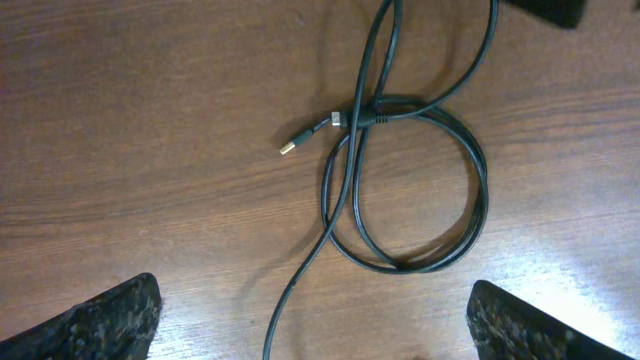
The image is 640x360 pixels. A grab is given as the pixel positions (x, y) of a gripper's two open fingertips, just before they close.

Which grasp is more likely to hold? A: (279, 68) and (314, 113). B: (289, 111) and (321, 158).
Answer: B

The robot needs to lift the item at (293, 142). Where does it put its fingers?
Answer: [[293, 121], [313, 151]]

